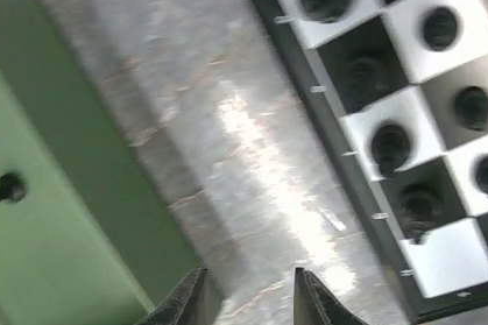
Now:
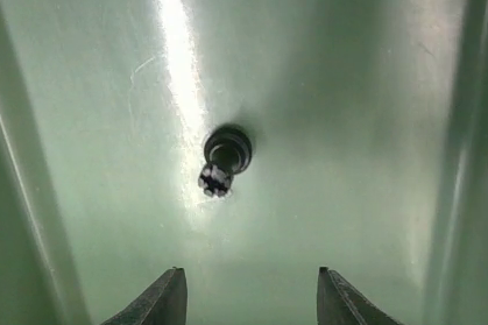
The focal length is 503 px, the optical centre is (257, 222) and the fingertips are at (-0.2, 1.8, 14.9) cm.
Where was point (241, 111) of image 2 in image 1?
[8, 159]
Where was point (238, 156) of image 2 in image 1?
[13, 189]
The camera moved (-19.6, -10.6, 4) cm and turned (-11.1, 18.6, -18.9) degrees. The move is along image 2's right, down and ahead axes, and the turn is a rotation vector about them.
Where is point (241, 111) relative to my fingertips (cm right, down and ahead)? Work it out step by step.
In image 1: (8, 159)
Lens distortion: small
Corrected for the turn = (8, 159) rotated by (11.1, -18.6, 18.9) degrees = (-203, -113)
Parallax in x = -203 − 241 = -444 px
Pixels from centre = -203 − 257 = -460 px
Depth = (focal length × move right − pixels from centre × move ahead) ÷ parallax = (503 × (-19.6) − (-460) × 4) ÷ (-444) = (-9858.8 − (-1840)) ÷ (-444) = -8018.8 ÷ (-444) = 18.1 cm
Right of the camera = (x − centre x) × depth ÷ focal length = (241 − 257) × 18.1 ÷ 503 = -0.6 cm
Down from the camera = (y − centre y) × depth ÷ focal length = (111 − 222) × 18.1 ÷ 503 = -4.0 cm
Offset = (right, down, depth) − fingertips = (-0.6, -4.0, 18.1) − (-0.2, 1.8, 14.9) = (-0.4, -5.8, 3.2) cm
Between the fingers? no
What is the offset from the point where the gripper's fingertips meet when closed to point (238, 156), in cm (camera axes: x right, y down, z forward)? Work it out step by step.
In image 1: (13, 189)
Lens distortion: small
Corrected for the turn = (13, 189) rotated by (11.1, -18.6, 18.9) degrees = (-203, -69)
Parallax in x = -203 − 238 = -441 px
Pixels from centre = -203 − 257 = -460 px
Depth = (focal length × move right − pixels from centre × move ahead) ÷ parallax = (503 × (-19.6) − (-460) × 4) ÷ (-441) = (-9858.8 − (-1840)) ÷ (-441) = -8018.8 ÷ (-441) = 18.2 cm
Right of the camera = (x − centre x) × depth ÷ focal length = (238 − 257) × 18.2 ÷ 503 = -0.7 cm
Down from the camera = (y − centre y) × depth ÷ focal length = (156 − 222) × 18.2 ÷ 503 = -2.4 cm
Offset = (right, down, depth) − fingertips = (-0.7, -2.4, 18.2) − (-0.2, 1.8, 14.9) = (-0.5, -4.2, 3.3) cm
Between the fingers? no
